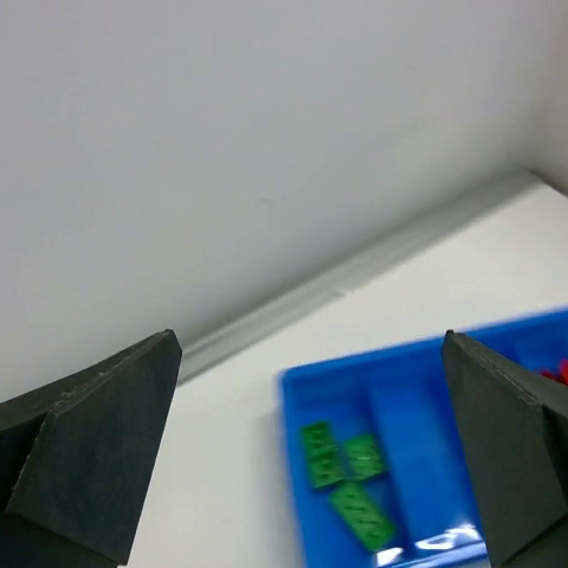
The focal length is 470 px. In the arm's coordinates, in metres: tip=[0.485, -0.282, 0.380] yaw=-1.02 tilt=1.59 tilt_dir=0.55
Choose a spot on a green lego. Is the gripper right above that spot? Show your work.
Green lego: at (361, 514)
Going straight down, the gripper lands at: (348, 566)
Gap right in the image ≈ 0.015 m
Gap up in the image ≈ 0.043 m
Image right, in the arm's axes = (cos(yaw), sin(yaw)) = (cos(-1.02), sin(-1.02)) = (0.523, -0.852)
Image up, in the arm's axes = (-sin(yaw), cos(yaw)) = (0.852, 0.523)
Move = gap right · image right + gap up · image up = 0.015 · (0.523, -0.852) + 0.043 · (0.852, 0.523) = (0.044, 0.010) m
Goal = tip + move = (0.485, -0.282) + (0.044, 0.010) = (0.529, -0.272) m
Length of the move = √(0.044² + 0.010²) = 0.045 m
Lined up (within 0.02 m)? 0.045 ≥ 0.02, so no
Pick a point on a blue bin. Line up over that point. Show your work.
Blue bin: at (387, 393)
Going straight down, the gripper lands at: (348, 566)
Gap right in the image ≈ 0.051 m
Gap up in the image ≈ 0.171 m
Image right, in the arm's axes = (cos(yaw), sin(yaw)) = (cos(-1.02), sin(-1.02)) = (0.523, -0.852)
Image up, in the arm's axes = (-sin(yaw), cos(yaw)) = (0.852, 0.523)
Move = gap right · image right + gap up · image up = 0.051 · (0.523, -0.852) + 0.171 · (0.852, 0.523) = (0.172, 0.046) m
Goal = tip + move = (0.485, -0.282) + (0.172, 0.046) = (0.657, -0.236) m
Length of the move = √(0.172² + 0.046²) = 0.178 m
Lined up already (within 0.02 m)? 0.178 ≥ 0.02, so no
